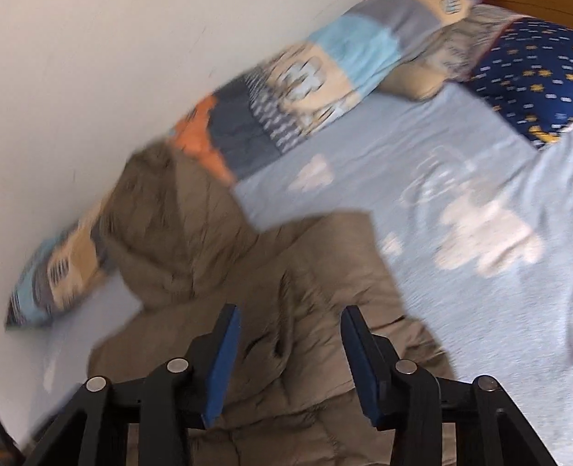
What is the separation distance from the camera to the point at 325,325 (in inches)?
9.36

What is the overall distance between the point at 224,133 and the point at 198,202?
238mm

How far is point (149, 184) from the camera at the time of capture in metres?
0.487

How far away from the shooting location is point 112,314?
0.569m

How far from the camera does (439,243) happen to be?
28.2 cm

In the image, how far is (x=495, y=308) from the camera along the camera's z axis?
0.206 m

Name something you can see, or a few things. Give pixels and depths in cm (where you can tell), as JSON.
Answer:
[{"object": "navy pillow", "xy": [547, 75]}, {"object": "pale blue sheet", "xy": [501, 334], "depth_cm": 18.7}]

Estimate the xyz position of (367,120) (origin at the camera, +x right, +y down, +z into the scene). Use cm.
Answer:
(16.3, -22.8, 52.6)

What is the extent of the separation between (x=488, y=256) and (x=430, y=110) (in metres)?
0.335

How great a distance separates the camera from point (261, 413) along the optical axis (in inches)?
8.71

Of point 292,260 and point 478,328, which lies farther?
point 292,260

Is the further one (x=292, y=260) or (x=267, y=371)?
(x=292, y=260)

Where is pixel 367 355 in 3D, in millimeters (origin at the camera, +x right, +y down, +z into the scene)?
(25, 38, 80)

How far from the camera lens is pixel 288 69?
516mm

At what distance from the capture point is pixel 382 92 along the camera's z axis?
0.563 metres

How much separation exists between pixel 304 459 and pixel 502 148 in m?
0.444

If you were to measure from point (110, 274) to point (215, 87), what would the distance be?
0.717 m

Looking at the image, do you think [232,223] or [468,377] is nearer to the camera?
[468,377]
